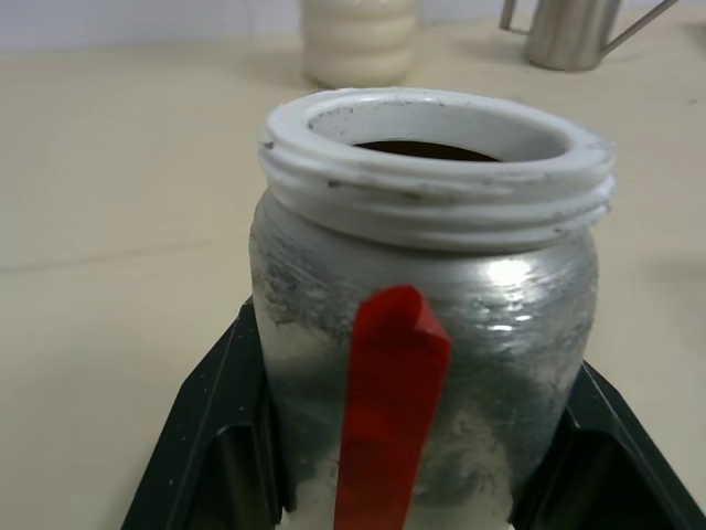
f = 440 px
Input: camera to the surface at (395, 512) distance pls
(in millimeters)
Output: about 60 millimeters
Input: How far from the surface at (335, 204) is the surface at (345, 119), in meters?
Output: about 0.021 meters
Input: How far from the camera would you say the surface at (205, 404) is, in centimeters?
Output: about 6.0 centimeters
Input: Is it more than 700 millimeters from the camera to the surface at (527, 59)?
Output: no
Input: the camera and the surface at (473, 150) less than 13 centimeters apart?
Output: yes
